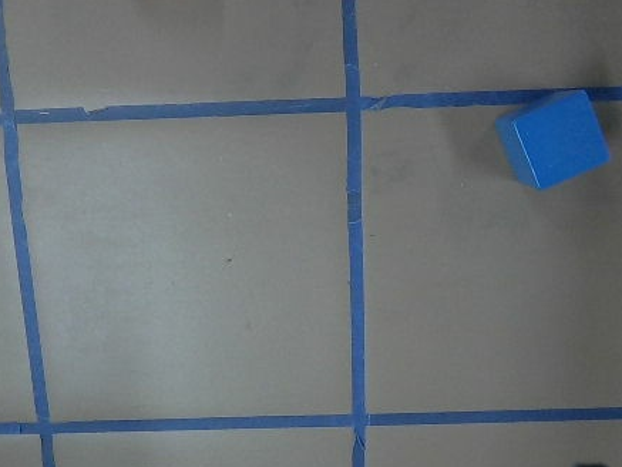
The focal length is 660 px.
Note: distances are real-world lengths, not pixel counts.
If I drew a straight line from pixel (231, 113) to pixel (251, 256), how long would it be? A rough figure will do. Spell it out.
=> Ten centimetres
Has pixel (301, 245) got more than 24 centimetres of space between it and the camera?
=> Yes
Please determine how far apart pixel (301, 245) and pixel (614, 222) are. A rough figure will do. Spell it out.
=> Twenty-three centimetres
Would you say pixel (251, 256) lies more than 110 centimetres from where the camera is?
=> No
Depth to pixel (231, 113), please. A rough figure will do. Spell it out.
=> Forty-seven centimetres
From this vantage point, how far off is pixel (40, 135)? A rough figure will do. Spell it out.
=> Forty-eight centimetres
